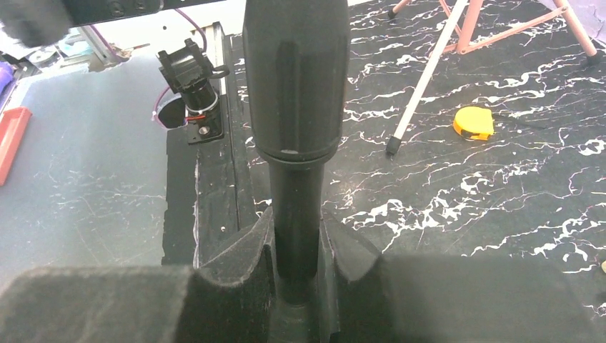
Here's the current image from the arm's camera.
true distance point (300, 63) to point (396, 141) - 17.4in
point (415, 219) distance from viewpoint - 17.3in
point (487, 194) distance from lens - 17.6in
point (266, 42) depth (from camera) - 3.0in
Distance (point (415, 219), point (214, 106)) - 17.0in
